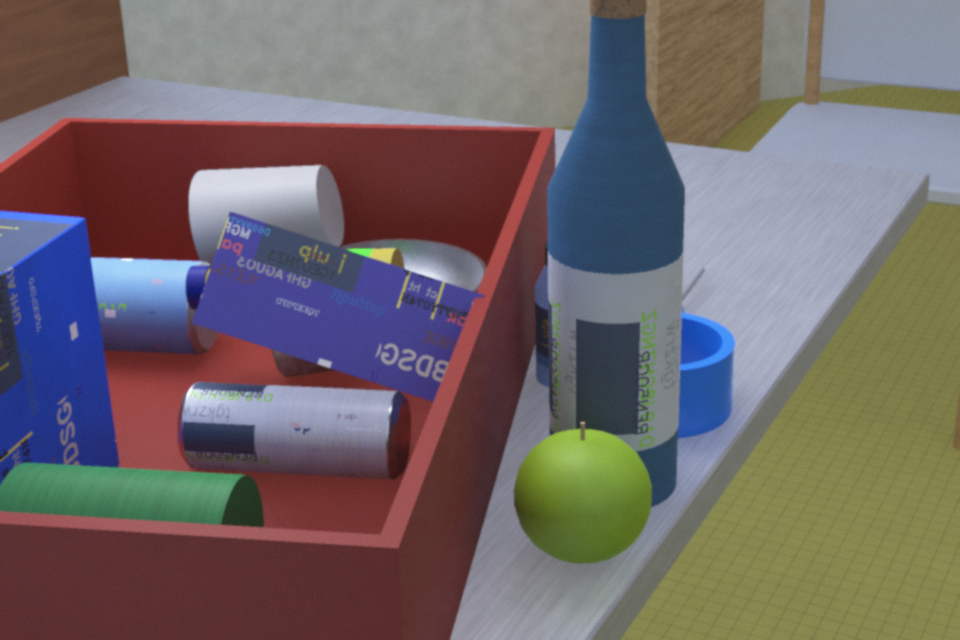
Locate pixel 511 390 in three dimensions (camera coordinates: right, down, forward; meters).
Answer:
(0.020, 0.045, 0.984)

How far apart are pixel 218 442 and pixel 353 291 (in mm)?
127

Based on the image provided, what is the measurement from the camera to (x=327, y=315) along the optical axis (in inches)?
34.43

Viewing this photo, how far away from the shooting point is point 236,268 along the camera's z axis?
872 mm

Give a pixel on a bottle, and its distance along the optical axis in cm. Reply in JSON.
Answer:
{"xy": [617, 258], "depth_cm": 82.5}

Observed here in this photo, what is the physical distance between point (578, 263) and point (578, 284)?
0.041 feet

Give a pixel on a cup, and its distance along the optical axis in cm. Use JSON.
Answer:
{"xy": [267, 201], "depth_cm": 114.0}

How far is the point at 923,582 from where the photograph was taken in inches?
87.81

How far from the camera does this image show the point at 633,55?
80.5 cm

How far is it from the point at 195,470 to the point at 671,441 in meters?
0.29

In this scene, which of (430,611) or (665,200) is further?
(665,200)

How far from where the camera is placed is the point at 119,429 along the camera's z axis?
0.99 meters

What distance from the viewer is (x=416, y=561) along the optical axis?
2.238 feet

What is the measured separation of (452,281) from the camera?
45.91 inches

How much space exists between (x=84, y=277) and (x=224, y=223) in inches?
10.34

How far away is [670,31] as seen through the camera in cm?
368.5

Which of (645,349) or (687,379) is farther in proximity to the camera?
(687,379)

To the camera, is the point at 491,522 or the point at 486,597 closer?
the point at 486,597

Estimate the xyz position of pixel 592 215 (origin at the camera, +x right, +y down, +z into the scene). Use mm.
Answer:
(60, -56, 819)
